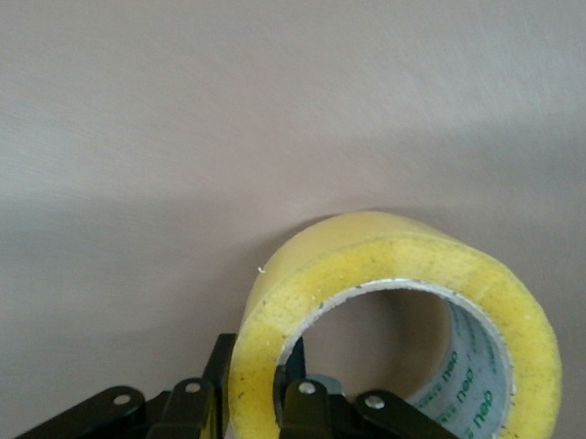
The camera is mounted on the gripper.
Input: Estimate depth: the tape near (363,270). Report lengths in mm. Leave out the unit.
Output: 117
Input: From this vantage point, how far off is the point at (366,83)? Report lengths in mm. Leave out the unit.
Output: 179
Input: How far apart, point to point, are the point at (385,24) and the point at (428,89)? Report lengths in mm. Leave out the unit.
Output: 35
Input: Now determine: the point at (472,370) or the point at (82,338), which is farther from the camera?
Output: point at (82,338)
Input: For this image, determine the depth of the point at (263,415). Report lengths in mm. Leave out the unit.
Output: 124
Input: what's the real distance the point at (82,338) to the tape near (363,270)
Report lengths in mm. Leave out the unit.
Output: 148
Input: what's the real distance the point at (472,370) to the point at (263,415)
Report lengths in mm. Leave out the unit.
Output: 79
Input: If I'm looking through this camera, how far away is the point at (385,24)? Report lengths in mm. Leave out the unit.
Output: 176
